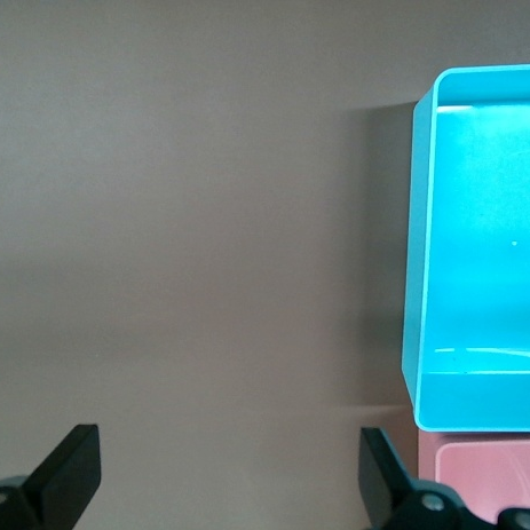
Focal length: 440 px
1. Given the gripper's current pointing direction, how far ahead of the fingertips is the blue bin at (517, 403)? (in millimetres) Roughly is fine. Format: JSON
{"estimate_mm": 268}
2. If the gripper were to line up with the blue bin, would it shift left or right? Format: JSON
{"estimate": "right"}
